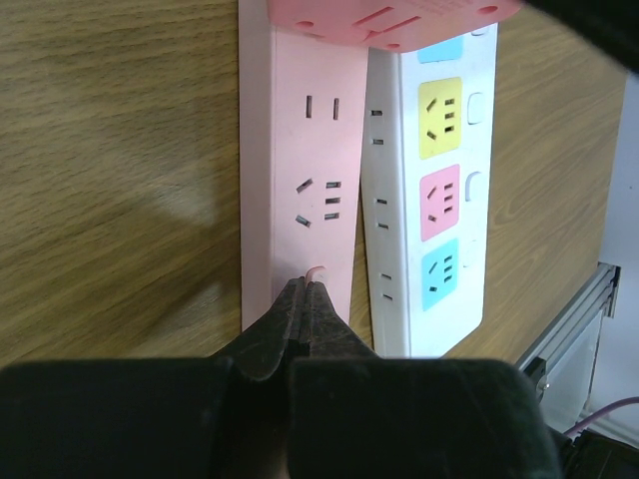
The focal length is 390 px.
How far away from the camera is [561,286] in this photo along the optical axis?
450mm

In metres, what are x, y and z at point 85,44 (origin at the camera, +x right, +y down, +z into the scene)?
(-0.071, -0.060, 0.115)

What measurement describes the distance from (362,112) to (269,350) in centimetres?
10.5

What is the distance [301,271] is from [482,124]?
13.1 centimetres

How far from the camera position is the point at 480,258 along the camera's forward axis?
24.3cm

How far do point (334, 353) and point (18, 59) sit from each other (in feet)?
0.382

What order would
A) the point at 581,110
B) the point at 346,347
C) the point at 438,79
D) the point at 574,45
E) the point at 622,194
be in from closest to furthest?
the point at 346,347 < the point at 438,79 < the point at 574,45 < the point at 581,110 < the point at 622,194

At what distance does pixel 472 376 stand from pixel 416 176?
0.519 feet

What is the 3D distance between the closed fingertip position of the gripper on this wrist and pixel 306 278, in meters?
0.007

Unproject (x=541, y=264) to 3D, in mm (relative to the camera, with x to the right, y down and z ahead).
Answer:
(223, 20, 394)

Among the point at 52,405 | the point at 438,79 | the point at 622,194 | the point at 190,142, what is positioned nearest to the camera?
the point at 52,405

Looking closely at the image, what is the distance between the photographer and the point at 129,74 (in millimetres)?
124

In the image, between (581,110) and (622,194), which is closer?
(581,110)

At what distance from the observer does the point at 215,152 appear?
0.487 ft

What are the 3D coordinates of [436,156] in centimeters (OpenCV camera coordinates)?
(5.5, -4.3, 18.8)

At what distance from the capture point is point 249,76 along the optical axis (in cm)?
13.9

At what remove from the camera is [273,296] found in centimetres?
15.0

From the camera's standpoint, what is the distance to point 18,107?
0.109m

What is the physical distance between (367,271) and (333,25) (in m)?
0.131

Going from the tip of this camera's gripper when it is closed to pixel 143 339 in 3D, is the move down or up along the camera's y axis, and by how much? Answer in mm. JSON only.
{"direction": "down", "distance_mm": 20}

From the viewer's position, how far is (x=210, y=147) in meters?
0.147

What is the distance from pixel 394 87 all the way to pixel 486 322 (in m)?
0.255

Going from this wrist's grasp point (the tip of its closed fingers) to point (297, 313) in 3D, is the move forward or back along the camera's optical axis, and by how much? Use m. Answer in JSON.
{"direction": "back", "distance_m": 0.041}

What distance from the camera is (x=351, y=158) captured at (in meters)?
0.155

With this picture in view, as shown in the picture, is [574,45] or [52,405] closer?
[52,405]

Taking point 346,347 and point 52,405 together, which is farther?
point 346,347

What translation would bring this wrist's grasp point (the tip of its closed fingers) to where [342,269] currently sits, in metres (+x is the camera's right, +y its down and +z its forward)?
(0.015, -0.006, 0.018)
